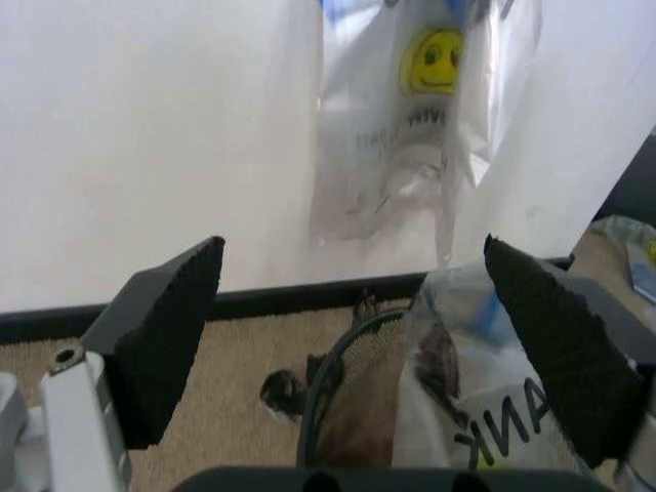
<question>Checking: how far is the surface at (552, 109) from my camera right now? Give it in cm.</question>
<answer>51.7</answer>
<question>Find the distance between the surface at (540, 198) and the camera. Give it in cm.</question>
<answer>62.6</answer>
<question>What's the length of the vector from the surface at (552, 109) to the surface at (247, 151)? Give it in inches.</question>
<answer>18.5</answer>
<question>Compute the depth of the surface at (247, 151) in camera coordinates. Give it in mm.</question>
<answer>437</answer>
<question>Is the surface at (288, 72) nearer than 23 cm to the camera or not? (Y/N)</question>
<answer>N.</answer>
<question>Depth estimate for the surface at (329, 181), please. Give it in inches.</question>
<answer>15.4</answer>
